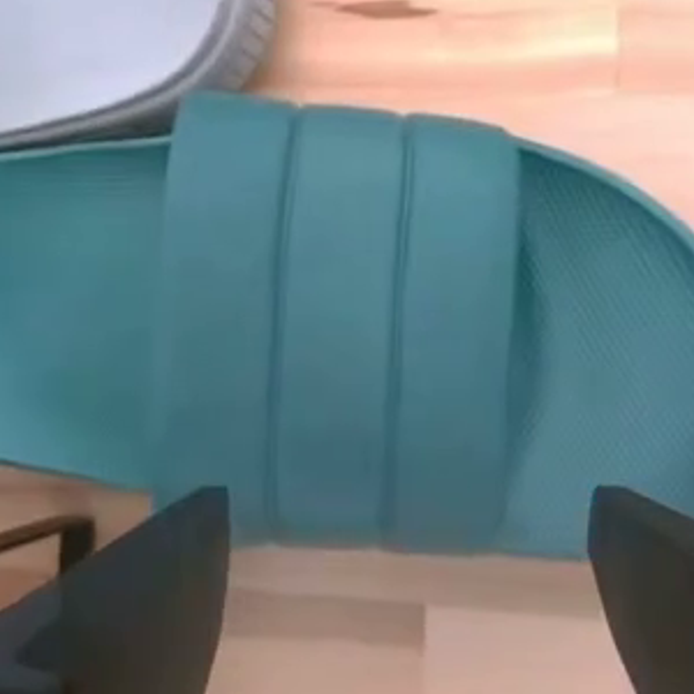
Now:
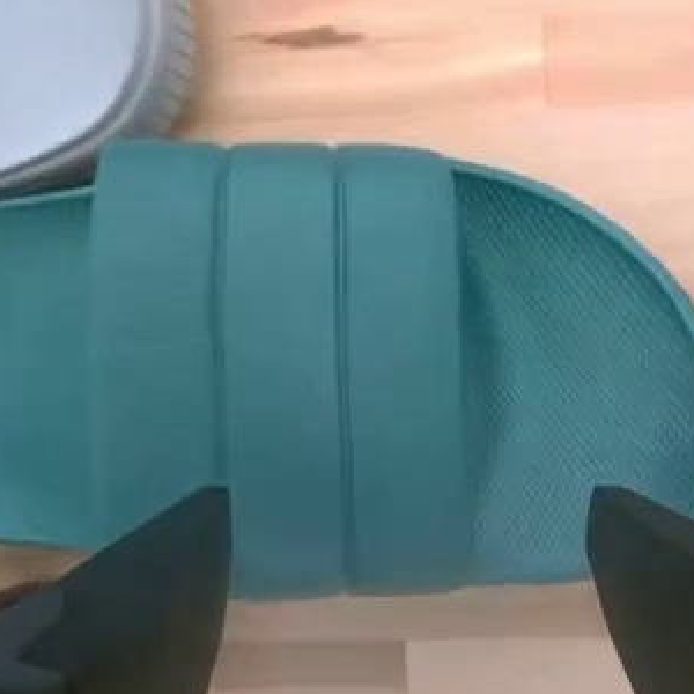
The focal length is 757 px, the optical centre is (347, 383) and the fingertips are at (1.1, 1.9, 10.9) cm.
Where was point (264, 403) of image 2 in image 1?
[316, 362]
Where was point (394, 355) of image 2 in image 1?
[447, 328]
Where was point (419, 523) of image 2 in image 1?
[456, 488]
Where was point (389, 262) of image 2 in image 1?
[450, 234]
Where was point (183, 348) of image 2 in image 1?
[245, 302]
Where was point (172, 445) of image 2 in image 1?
[224, 396]
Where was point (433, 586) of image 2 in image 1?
[461, 549]
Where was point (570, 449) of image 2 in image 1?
[607, 431]
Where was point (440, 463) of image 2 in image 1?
[482, 433]
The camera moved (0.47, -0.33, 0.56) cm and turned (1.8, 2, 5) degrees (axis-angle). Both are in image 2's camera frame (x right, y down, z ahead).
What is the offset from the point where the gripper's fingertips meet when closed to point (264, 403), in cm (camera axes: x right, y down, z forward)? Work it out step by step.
Same point in image 1: (316, 362)
Lens distortion: small
Without the rotation = (316, 362) rotated by (-1.8, -2, -5) degrees = (289, 390)
Disparity in x = 289 − 264 = 25 px
Pixels from centre = 289 − 347 = -58 px
Depth = (focal length × move right − pixels from centre × move ahead) / disparity = (757 × 0.47 − (-58) × 0.56) / 25 = (355.79 − (-32.48)) / 25 = 388.27 / 25 = 15.5 cm
Right of the camera = (x − centre x) × depth / focal length = (264 − 347) × 15.5 / 757 = -1.7 cm
Down from the camera = (y − centre y) × depth / focal length = (403 − 383) × 15.5 / 757 = 0.4 cm
Offset = (right, down, depth) − fingertips = (-1.7, 0.4, 15.5) − (1.1, 1.9, 10.9) = (-2.8, -1.5, 4.6) cm
If I closed now, would that point be between the fingertips? no
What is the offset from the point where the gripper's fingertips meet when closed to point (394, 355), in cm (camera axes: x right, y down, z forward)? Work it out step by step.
Same point in image 1: (447, 328)
Lens distortion: small
Without the rotation = (447, 328) rotated by (-1.8, -2, -5) degrees = (416, 345)
Disparity in x = 416 − 394 = 22 px
Pixels from centre = 416 − 347 = 69 px
Depth = (focal length × move right − pixels from centre × move ahead) / disparity = (757 × 0.47 − 69 × 0.56) / 22 = (355.79 − 38.64) / 22 = 317.15 / 22 = 14.4 cm
Right of the camera = (x − centre x) × depth / focal length = (394 − 347) × 14.4 / 757 = 0.9 cm
Down from the camera = (y − centre y) × depth / focal length = (355 − 383) × 14.4 / 757 = -0.5 cm
Offset = (right, down, depth) − fingertips = (0.9, -0.5, 14.4) − (1.1, 1.9, 10.9) = (-0.2, -2.4, 3.5) cm
If I closed now, would that point be between the fingertips? no
